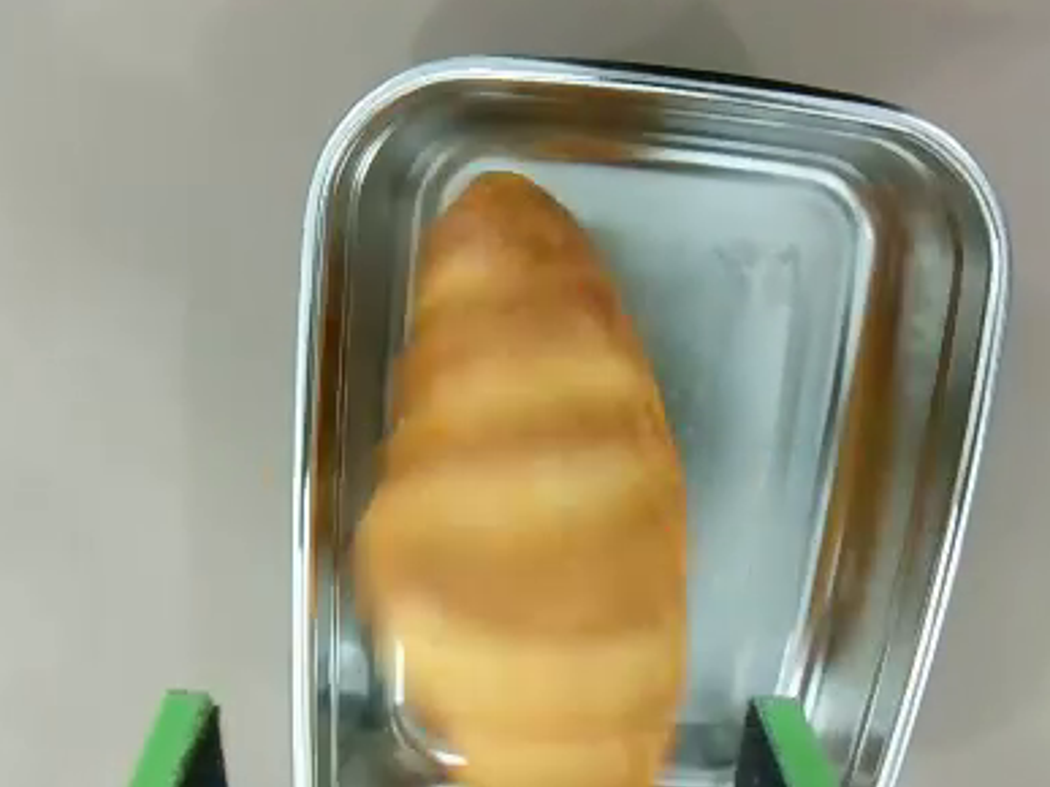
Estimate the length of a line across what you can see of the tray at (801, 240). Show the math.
Real size ≈ 12.8 cm
Edge pixels: (297, 474), (958, 541)
Size in pixels = √((958 - 297)² + (541 - 474)²) = 664 px
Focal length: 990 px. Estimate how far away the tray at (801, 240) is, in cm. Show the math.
Distance from the camera = focal length · real size / size in pixels = 990 · 12.8 / 664 = 19.1 cm
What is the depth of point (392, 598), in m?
0.161
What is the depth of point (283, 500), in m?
0.245
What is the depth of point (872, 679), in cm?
19.9
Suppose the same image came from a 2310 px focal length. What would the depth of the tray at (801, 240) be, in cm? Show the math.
Distance from the camera = focal length · real size / size in pixels = 2310 · 12.8 / 664 = 44.5 cm
